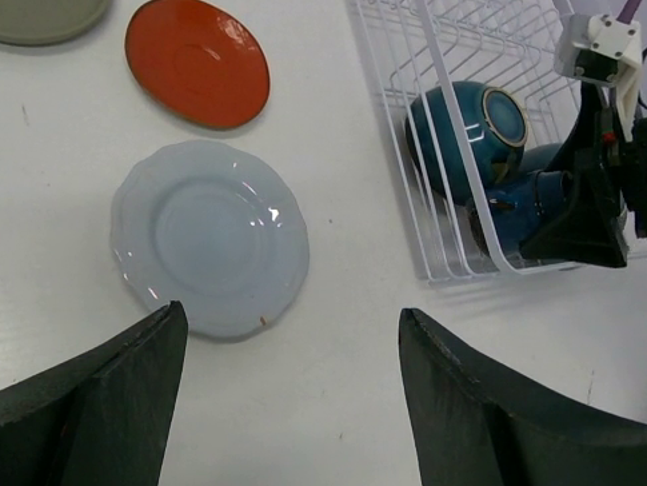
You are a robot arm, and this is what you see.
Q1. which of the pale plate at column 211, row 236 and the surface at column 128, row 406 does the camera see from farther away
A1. The pale plate at column 211, row 236

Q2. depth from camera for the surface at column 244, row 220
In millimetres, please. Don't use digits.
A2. Four hundred eleven millimetres

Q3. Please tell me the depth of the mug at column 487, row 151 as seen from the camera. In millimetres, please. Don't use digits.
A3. Four hundred sixty-seven millimetres

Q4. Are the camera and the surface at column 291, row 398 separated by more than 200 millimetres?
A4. Yes

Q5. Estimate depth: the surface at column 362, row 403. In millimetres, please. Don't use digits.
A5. Four hundred seventeen millimetres

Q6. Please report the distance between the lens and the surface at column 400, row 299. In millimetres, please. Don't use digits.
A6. Four hundred seventy millimetres

